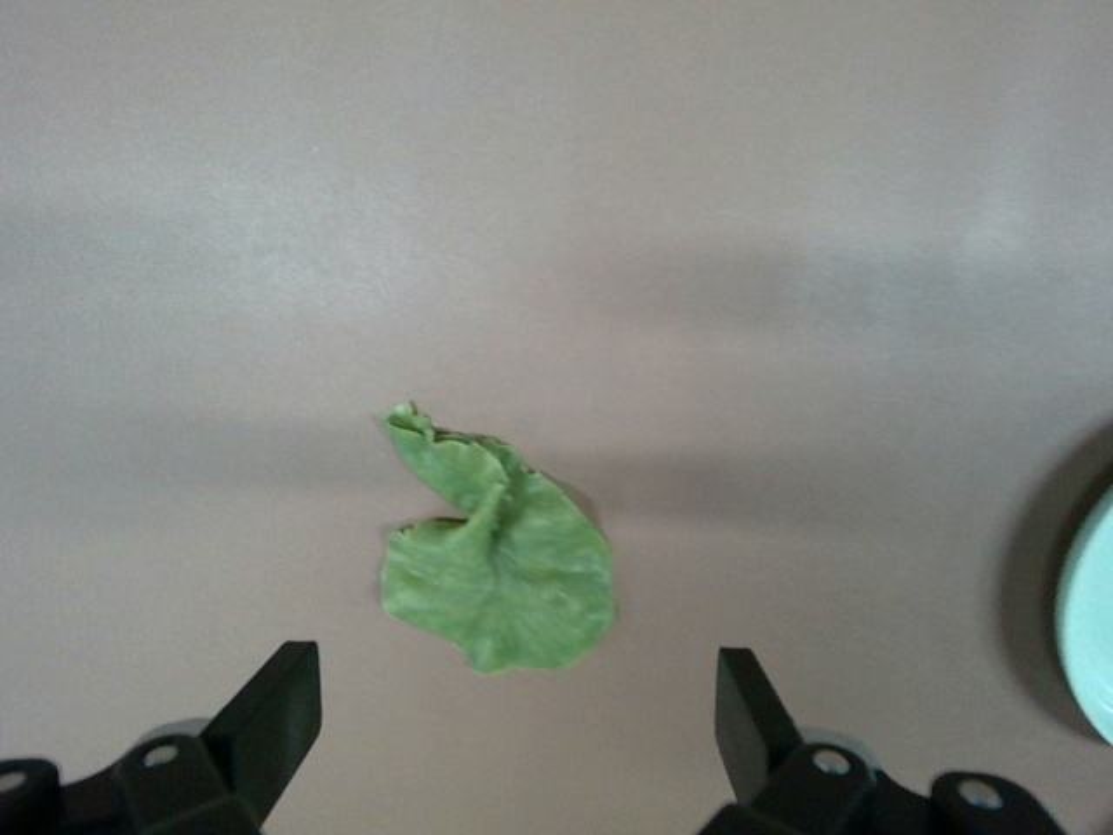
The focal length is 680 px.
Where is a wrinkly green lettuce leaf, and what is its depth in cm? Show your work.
Pixel: (508, 581)
Endpoints: (390, 537), (604, 540)
Size in pixels = √((604 − 390)² + (540 − 537)²) = 214 px
Real size ≈ 10.5 cm
Depth = focal length × real size ÷ size in pixels = 680 × 10.5 ÷ 214 = 33.4 cm
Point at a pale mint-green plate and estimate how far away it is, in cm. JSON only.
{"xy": [1084, 607], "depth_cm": 32.3}
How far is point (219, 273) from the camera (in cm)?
30.7
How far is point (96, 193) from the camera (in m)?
0.300
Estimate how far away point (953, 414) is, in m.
0.321
